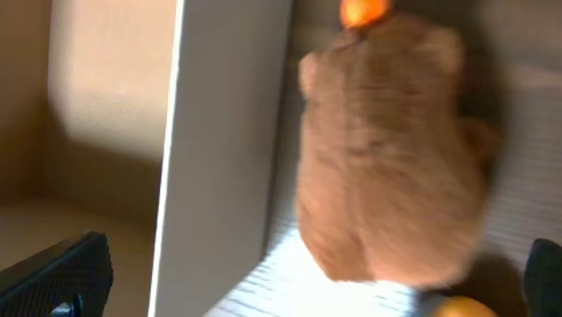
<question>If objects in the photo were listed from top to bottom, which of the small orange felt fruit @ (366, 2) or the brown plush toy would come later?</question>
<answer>the brown plush toy</answer>
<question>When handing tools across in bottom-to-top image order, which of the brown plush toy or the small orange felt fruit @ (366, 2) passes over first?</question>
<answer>the brown plush toy</answer>
